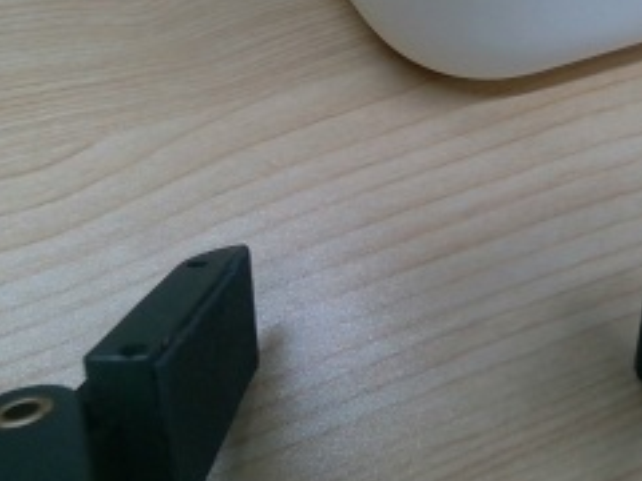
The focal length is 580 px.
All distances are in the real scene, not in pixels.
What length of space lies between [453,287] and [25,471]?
0.076 metres

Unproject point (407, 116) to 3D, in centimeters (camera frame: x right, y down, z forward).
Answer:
(2.0, -2.8, 13.2)

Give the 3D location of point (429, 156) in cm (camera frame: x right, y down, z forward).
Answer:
(2.4, -1.8, 12.6)

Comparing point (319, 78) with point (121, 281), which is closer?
point (121, 281)

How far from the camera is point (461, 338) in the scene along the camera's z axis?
104 millimetres

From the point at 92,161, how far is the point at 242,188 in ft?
0.112

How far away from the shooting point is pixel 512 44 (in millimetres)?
115

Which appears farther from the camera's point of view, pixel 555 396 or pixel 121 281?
pixel 121 281

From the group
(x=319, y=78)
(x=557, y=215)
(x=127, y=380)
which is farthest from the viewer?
(x=319, y=78)

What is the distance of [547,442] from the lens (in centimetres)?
9.3

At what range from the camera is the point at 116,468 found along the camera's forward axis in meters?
0.066

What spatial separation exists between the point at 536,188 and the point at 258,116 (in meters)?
0.064

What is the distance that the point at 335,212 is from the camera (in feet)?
0.396

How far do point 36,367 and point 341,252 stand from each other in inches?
2.31

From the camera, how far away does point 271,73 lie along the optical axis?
0.143 meters

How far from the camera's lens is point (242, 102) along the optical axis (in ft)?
0.455

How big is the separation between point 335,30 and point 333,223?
0.190 ft

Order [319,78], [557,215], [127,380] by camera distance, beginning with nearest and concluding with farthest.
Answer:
[127,380]
[557,215]
[319,78]

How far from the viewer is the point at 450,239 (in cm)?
11.5

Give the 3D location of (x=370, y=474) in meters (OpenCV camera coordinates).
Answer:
(0.008, 0.038, 0.094)

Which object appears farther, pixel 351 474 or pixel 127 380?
pixel 351 474

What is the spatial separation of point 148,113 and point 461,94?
0.072 metres

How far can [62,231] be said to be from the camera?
12.5 centimetres
